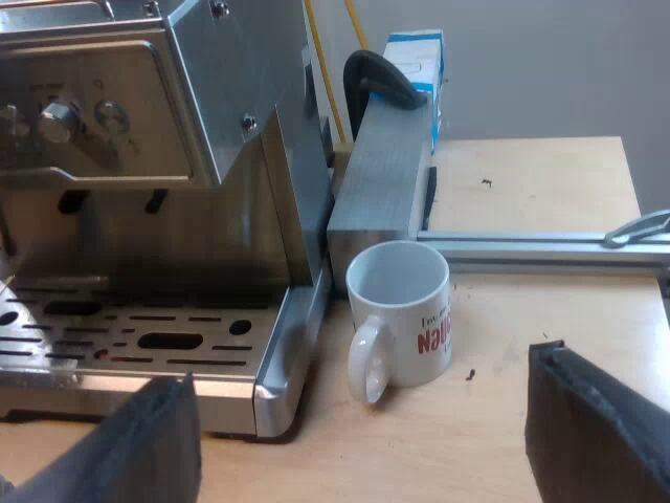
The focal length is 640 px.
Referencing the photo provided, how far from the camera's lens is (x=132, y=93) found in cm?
34.7

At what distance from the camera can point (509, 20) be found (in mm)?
1149

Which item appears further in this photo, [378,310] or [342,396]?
[342,396]

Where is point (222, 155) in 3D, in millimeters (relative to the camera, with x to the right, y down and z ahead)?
(-73, -64, 384)

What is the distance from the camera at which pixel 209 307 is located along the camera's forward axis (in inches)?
21.89

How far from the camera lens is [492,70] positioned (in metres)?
1.21

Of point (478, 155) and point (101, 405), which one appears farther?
point (478, 155)

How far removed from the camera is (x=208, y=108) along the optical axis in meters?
0.36

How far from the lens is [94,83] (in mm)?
347

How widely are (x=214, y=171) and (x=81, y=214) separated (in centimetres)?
24.7

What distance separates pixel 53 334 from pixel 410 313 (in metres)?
0.31

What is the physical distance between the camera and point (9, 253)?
2.000 ft

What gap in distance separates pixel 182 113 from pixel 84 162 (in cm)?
8.0

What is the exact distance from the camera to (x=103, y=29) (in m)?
0.33

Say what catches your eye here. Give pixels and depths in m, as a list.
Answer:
- tall metal block [382,178]: 0.646 m
- white mug [403,309]: 0.474 m
- metal rail [544,246]: 0.603 m
- espresso machine [157,104]: 0.347 m
- blue-and-white carton [416,58]: 0.917 m

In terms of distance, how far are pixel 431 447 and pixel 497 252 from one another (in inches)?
8.35

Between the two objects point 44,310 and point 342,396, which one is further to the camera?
point 44,310

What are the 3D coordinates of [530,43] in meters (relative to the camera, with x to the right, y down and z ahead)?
(0.336, -0.396, 1.165)
